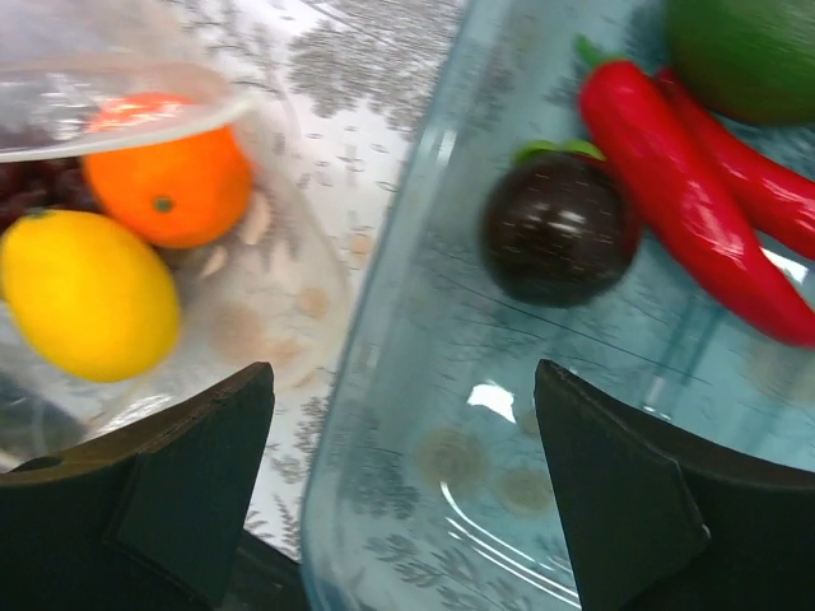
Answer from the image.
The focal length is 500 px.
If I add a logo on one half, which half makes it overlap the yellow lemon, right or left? left
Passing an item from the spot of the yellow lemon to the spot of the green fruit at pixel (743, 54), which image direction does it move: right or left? right
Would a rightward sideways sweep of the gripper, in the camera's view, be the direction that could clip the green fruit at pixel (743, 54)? yes
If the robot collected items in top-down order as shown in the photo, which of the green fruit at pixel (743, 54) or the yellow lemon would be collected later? the yellow lemon
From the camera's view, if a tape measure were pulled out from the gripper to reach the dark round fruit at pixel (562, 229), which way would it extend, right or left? right
